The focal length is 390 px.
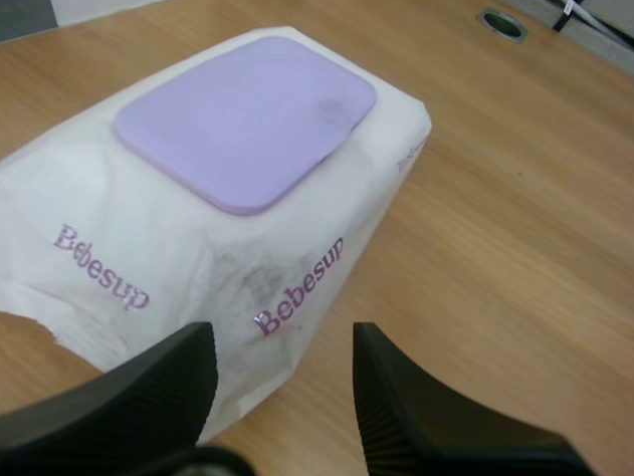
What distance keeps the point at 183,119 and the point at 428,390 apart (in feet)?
0.410

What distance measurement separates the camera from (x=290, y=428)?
16.6 cm

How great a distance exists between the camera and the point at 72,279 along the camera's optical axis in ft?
0.424

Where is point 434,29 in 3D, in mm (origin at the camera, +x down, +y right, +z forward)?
(-238, 134, 439)

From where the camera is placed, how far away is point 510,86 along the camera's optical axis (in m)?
0.409

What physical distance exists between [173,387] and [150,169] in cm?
7.7

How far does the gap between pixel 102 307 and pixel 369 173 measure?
0.114 metres

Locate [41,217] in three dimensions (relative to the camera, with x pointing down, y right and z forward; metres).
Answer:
(-0.007, -0.091, 0.129)

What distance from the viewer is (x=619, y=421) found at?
0.696 ft

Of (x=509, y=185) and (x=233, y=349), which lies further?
(x=509, y=185)

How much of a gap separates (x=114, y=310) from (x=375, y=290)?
0.436 feet

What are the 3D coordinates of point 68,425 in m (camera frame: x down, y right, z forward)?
(0.028, -0.037, 0.059)

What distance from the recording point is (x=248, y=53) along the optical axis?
7.15 inches

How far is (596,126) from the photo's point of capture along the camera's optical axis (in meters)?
0.413

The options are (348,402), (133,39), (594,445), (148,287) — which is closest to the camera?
(148,287)

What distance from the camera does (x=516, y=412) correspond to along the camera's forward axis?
19.9 centimetres

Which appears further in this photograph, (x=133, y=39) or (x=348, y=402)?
(x=133, y=39)

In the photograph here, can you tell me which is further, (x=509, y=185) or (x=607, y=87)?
(x=607, y=87)

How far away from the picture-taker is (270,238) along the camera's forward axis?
0.434 feet

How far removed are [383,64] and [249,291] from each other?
304 millimetres

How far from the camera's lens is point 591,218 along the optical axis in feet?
1.028

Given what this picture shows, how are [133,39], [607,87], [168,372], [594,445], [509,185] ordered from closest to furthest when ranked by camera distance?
1. [168,372]
2. [594,445]
3. [133,39]
4. [509,185]
5. [607,87]

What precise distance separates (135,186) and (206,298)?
0.147 feet
